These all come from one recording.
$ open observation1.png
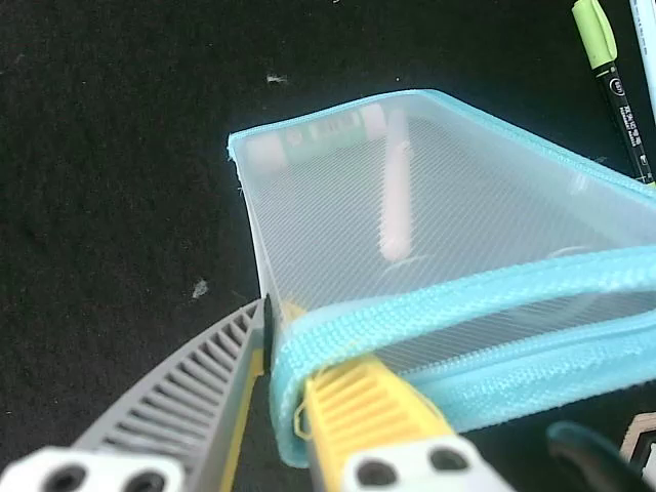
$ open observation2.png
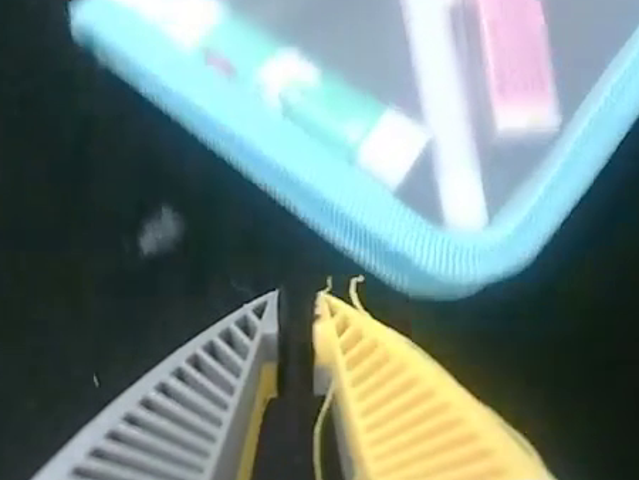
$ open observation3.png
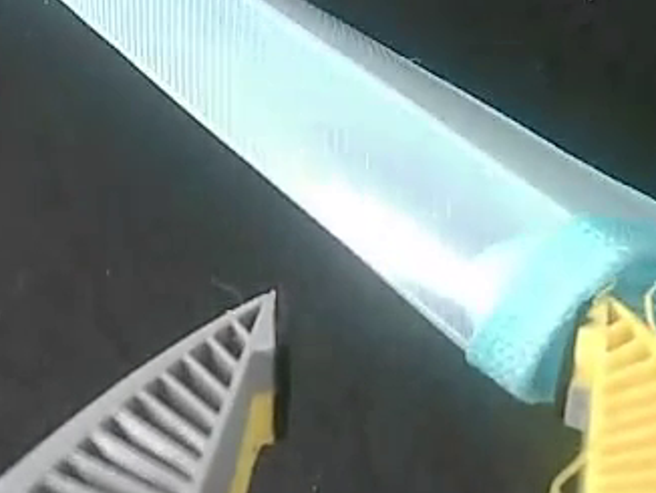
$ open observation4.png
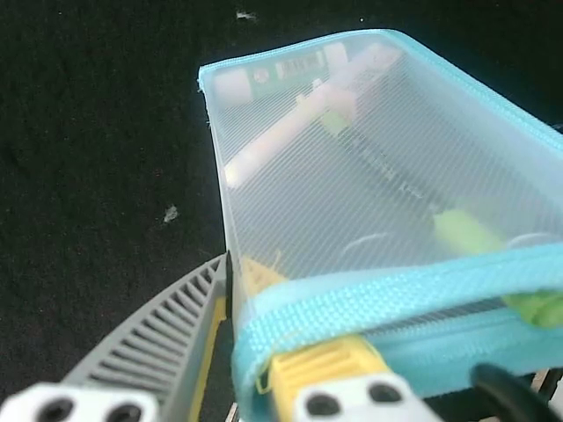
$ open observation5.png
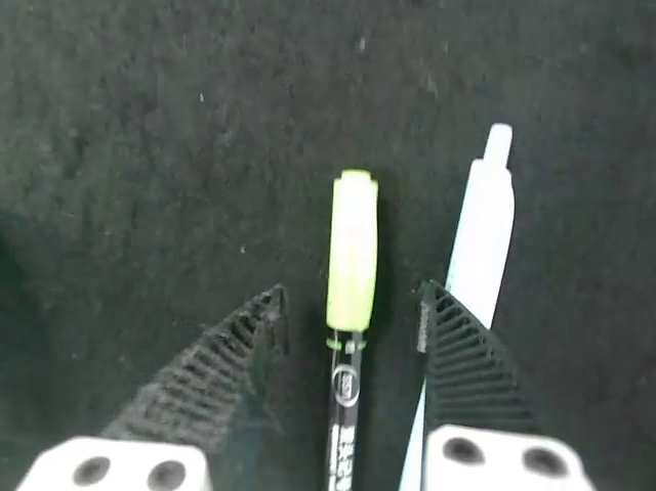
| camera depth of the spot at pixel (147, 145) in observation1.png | 29cm. |
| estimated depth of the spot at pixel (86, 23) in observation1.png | 29cm. |
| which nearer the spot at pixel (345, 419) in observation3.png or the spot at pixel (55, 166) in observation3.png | The spot at pixel (345, 419) in observation3.png. |
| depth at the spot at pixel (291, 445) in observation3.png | 28cm. |
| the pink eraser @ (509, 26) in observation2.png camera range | 17cm. |
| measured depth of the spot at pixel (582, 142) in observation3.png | 26cm. |
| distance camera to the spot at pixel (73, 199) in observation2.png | 17cm. |
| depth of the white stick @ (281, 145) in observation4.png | 21cm. |
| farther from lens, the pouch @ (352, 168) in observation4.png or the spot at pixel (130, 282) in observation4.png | The spot at pixel (130, 282) in observation4.png. |
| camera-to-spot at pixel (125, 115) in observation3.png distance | 38cm. |
